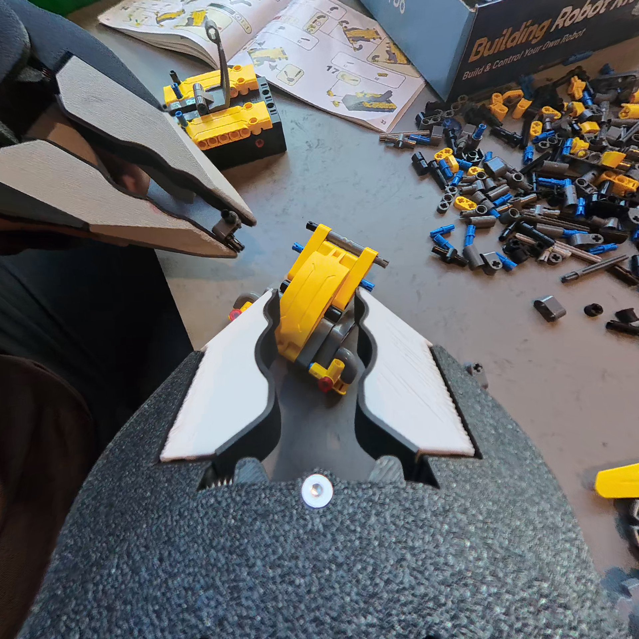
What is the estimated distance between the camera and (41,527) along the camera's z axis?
193 millimetres

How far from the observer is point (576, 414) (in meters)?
0.15

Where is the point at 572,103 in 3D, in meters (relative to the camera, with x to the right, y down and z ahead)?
(0.197, -0.169, 0.209)

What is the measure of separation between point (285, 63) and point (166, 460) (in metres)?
0.33

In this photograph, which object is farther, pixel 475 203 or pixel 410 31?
pixel 410 31

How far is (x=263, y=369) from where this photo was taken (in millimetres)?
86

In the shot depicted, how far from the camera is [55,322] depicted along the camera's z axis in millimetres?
283

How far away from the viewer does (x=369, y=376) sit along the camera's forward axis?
83mm

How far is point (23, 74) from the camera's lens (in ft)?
0.38

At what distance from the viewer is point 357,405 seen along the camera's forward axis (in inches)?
3.09

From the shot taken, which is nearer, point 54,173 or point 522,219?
point 54,173

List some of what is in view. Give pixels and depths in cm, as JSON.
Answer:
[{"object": "open instruction booklet", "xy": [311, 52], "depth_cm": 25.2}, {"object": "yellow-and-grey brick assembly", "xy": [319, 304], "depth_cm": 14.3}, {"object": "yellow-and-black block build", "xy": [228, 113], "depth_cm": 19.6}]

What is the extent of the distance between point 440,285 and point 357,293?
7.7cm

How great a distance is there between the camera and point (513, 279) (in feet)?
0.57

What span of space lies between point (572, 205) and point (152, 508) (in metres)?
0.27

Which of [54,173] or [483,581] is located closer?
[483,581]

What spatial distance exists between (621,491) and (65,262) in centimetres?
48.3

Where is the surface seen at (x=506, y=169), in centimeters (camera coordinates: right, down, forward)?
(13.6, -10.9, 19.5)
